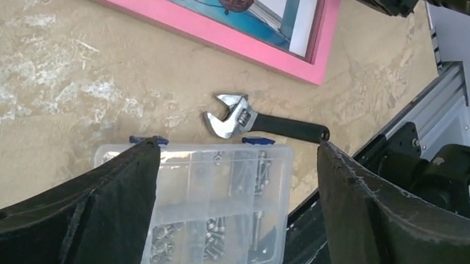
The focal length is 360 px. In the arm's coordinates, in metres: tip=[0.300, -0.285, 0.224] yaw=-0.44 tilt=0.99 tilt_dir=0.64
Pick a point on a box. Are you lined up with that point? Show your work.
Box: pixel (219, 219)
Spot straight below the gripper: (107, 113)
Gap right in the image ≈ 0.098 m
Gap up in the image ≈ -0.105 m
Image right, in the arm's axes = (cos(yaw), sin(yaw)) = (cos(-0.44), sin(-0.44)) = (0.905, -0.426)
Image up, in the arm's axes = (-sin(yaw), cos(yaw)) = (0.426, 0.905)
Move = gap right * image right + gap up * image up = 0.098 * (0.905, -0.426) + (-0.105) * (0.426, 0.905) = (0.044, -0.137) m
New position = tip + move = (0.300, -0.285) + (0.044, -0.137) = (0.344, -0.422) m
Length of the move = sqrt(0.044^2 + (-0.137)^2) = 0.144 m
Lined up (within 0.02 m)? 0.144 >= 0.02, so no
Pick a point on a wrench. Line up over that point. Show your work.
Wrench: pixel (243, 120)
Spot straight below the gripper: (107, 113)
Gap right in the image ≈ 0.140 m
Gap up in the image ≈ -0.014 m
Image right, in the arm's axes = (cos(yaw), sin(yaw)) = (cos(-0.44), sin(-0.44)) = (0.905, -0.426)
Image up, in the arm's axes = (-sin(yaw), cos(yaw)) = (0.426, 0.905)
Move = gap right * image right + gap up * image up = 0.140 * (0.905, -0.426) + (-0.014) * (0.426, 0.905) = (0.121, -0.072) m
New position = tip + move = (0.300, -0.285) + (0.121, -0.072) = (0.421, -0.357) m
Length of the move = sqrt(0.121^2 + (-0.072)^2) = 0.141 m
Lined up already (within 0.02 m)? 0.141 >= 0.02, so no
